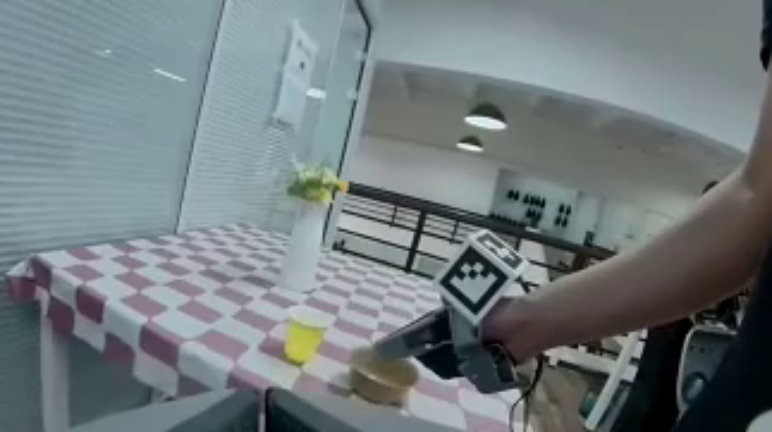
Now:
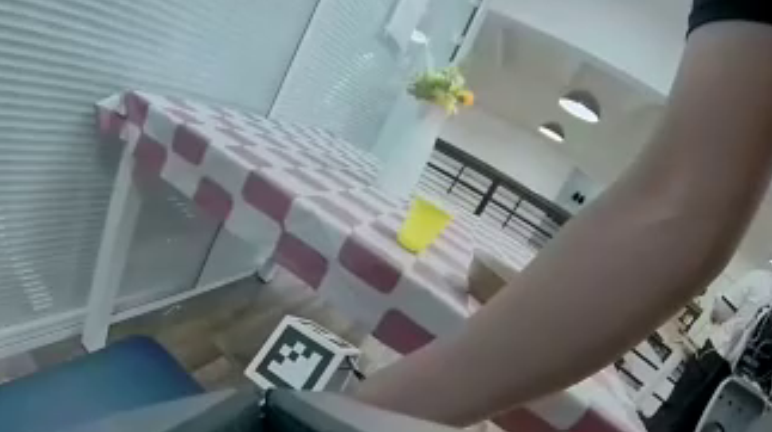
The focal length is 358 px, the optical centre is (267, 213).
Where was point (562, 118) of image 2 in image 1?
[475, 131]
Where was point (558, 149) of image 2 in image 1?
[480, 157]
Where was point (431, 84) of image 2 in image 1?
[303, 185]
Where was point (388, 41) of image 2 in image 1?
[279, 124]
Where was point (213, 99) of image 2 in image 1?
[122, 226]
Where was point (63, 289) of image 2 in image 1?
[20, 431]
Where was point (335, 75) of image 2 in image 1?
[235, 172]
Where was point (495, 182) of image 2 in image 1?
[425, 213]
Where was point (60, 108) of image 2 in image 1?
out of view
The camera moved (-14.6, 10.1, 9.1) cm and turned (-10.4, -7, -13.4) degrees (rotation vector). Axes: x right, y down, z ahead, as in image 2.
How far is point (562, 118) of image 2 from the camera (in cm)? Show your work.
Same point in image 1: (475, 131)
Lens distortion: too large to triangulate
Depth ~ 399.4 cm
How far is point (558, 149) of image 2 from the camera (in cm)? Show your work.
Same point in image 1: (480, 157)
Lens distortion: too large to triangulate
Depth ~ 414.9 cm
